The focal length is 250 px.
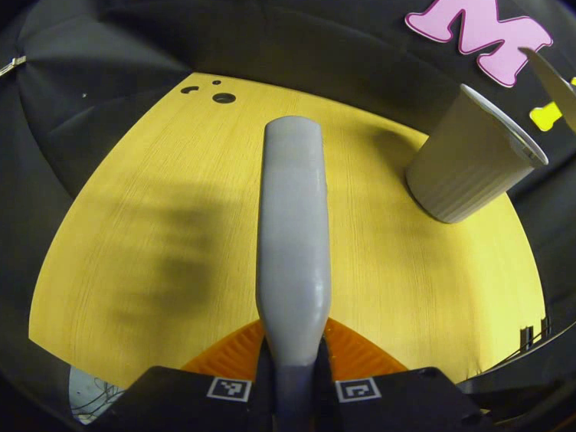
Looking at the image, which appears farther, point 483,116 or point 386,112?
point 386,112

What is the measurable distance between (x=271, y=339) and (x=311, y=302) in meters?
0.028

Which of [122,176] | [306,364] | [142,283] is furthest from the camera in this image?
[122,176]

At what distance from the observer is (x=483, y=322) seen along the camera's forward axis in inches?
12.16

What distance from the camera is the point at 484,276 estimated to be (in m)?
0.372

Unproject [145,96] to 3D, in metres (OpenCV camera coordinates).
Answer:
(-0.403, -0.374, 0.524)

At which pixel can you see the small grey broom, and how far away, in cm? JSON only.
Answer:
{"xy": [294, 233], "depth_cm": 11.1}

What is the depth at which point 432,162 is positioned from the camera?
0.387 meters

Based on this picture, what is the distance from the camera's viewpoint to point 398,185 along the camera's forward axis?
0.459m

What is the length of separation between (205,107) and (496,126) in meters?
0.563

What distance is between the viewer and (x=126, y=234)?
0.921 ft

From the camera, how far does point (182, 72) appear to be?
0.548 meters

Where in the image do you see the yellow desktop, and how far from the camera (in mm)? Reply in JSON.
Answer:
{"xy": [152, 248], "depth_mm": 280}

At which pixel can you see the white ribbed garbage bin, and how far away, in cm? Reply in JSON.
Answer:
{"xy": [469, 168], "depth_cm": 31.8}

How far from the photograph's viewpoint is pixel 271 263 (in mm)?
107

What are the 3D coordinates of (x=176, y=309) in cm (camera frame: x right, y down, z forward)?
(-13.0, 12.4, 24.6)

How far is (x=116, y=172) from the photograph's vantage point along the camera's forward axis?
330 mm

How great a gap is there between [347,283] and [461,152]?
0.305m

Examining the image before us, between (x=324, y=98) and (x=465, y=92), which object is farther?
(x=324, y=98)

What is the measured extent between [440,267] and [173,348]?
0.426 metres

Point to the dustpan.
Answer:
[571,106]
